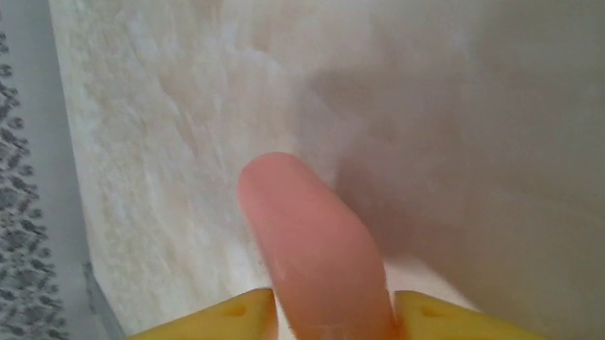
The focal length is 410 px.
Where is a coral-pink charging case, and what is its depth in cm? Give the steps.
Position in the image: (311, 257)
Edge pixels: (275, 289), (376, 247)
Size in pixels = sqrt((376 - 275)^2 + (289 - 247)^2) = 109 px
Actual size: about 2.2 cm
Depth = focal length * actual size / size in pixels = 410 * 2.2 / 109 = 8.3 cm
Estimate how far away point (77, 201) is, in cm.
53.5
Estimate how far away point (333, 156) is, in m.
0.124
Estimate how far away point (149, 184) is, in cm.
26.5
